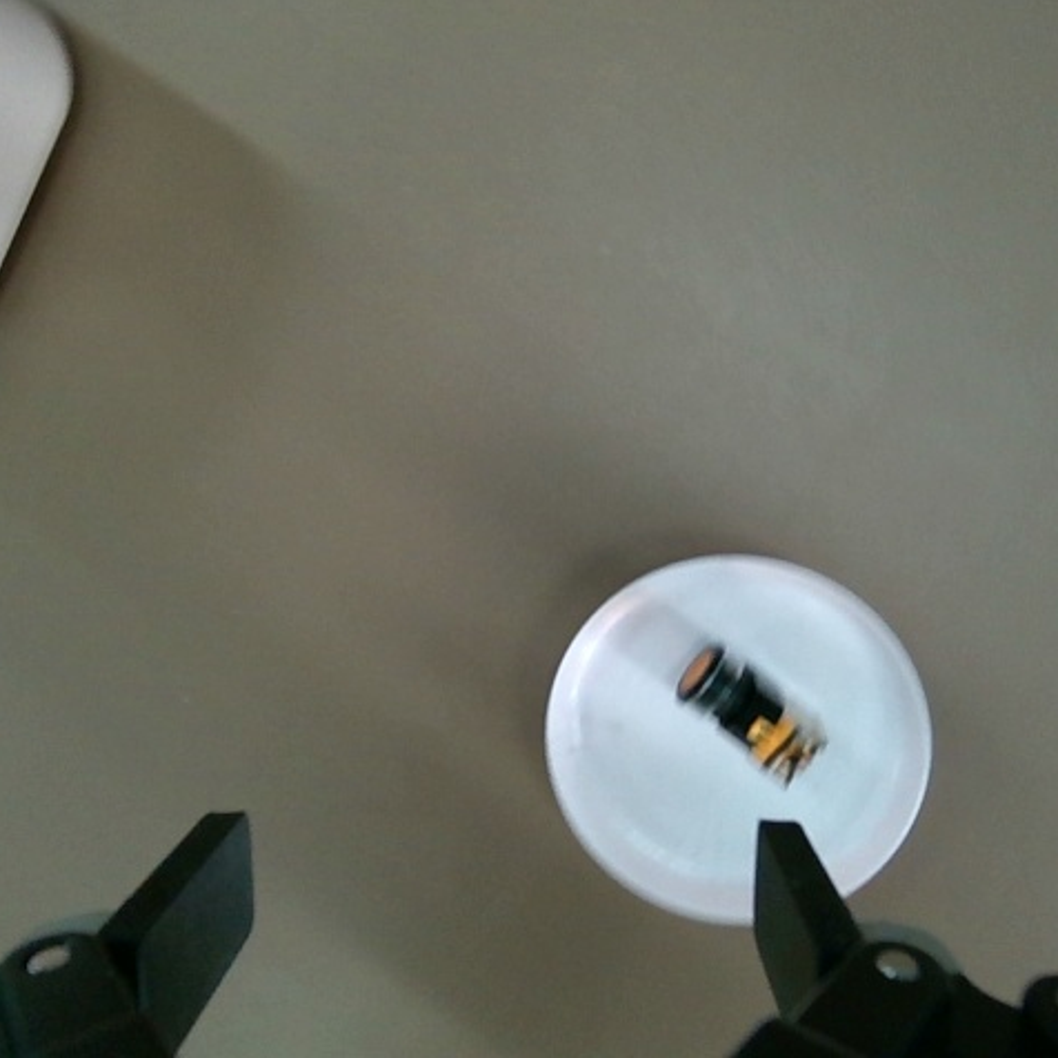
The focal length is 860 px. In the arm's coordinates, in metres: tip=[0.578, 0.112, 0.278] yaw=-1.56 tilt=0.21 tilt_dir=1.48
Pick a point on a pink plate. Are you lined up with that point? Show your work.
Pink plate: at (621, 792)
Where the gripper would land: (653, 598)
Gap right in the image ≈ -0.017 m
Gap up in the image ≈ -0.104 m
Image right, in the arm's axes = (cos(yaw), sin(yaw)) = (cos(-1.56), sin(-1.56)) = (0.011, -1.000)
Image up, in the arm's axes = (-sin(yaw), cos(yaw)) = (1.000, 0.011)
Move = gap right × image right + gap up × image up = -0.017 × (0.011, -1.000) + (-0.104) × (1.000, 0.011) = (-0.104, 0.016) m
Goal = tip + move = (0.578, 0.112) + (-0.104, 0.016) = (0.474, 0.128) m
Distance to move = √((-0.104)² + 0.016²) = 0.105 m
Lined up (within 0.02 m)? 0.105 ≥ 0.02, so no
